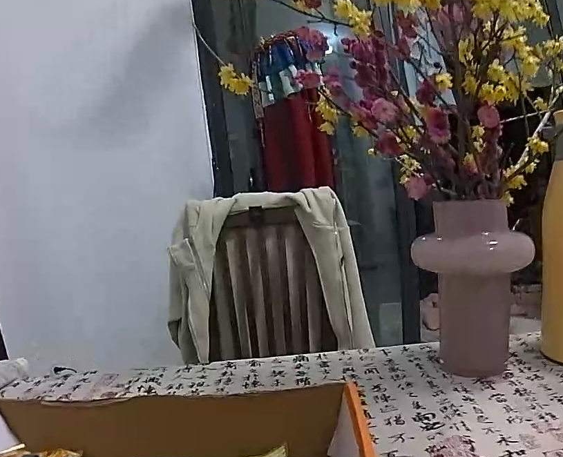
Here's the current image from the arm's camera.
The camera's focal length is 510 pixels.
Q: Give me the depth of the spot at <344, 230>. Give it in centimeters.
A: 142.8 cm
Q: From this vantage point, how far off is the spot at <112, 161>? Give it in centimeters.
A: 185.8 cm
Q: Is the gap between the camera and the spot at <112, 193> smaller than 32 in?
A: no
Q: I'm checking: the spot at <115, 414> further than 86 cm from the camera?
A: no
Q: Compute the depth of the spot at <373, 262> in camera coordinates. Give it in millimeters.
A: 2230 mm
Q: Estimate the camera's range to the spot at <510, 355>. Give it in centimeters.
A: 61.0 cm
